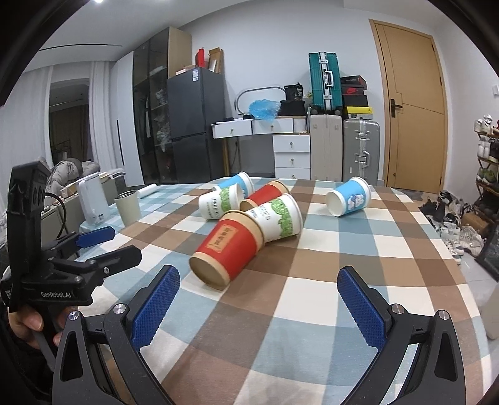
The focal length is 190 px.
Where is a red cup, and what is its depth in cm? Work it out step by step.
Location: (274, 189)
Endpoints: (239, 205), (284, 184)
Size in the image = √((284 - 239)² + (205 - 184)²) = 50 px
True size ≈ 10.0 cm
Depth = focal length · true size / size in the image = 190 · 10.0 / 50 = 38.0 cm
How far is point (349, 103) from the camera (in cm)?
154.6
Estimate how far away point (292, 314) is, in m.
0.186
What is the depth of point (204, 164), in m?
2.208
